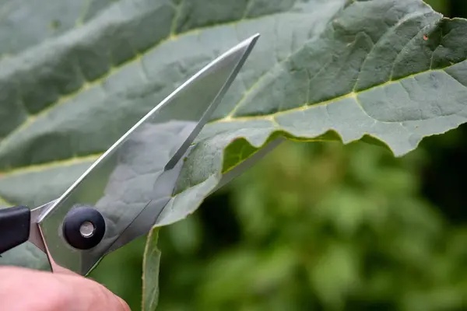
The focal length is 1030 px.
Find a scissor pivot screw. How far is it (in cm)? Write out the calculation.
Position in the image: (83, 228)
Endpoints: (74, 247), (93, 208)
Size in pixels = sqrt((93 - 74)^2 + (247 - 208)^2) = 43 px
Actual size ≈ 1.5 cm
Distance from the camera = focal length * actual size / size in pixels = 1030 * 1.5 / 43 = 35.9 cm
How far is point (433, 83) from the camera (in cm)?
35.5
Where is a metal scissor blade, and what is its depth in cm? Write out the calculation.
Position in the image: (141, 163)
Endpoints: (54, 261), (255, 37)
Size in pixels = sqrt((255 - 54)^2 + (261 - 37)^2) = 301 px
Actual size ≈ 10.5 cm
Distance from the camera = focal length * actual size / size in pixels = 1030 * 10.5 / 301 = 35.9 cm
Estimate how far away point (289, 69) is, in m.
0.387
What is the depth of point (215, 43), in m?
0.404
